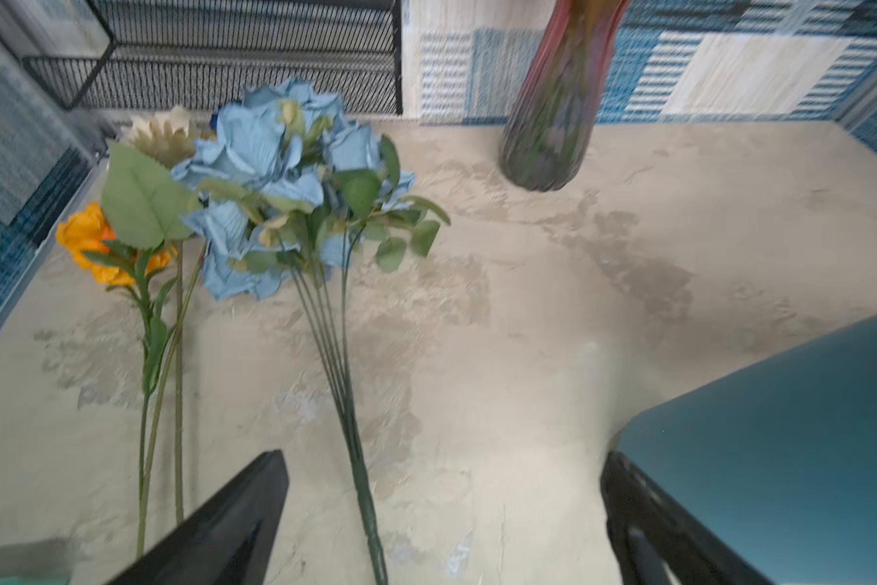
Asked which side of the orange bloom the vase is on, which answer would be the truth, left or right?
right
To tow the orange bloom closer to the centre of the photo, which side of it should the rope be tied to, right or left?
right
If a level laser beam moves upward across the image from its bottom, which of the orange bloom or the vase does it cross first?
the orange bloom
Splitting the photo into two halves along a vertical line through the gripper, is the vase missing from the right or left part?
left
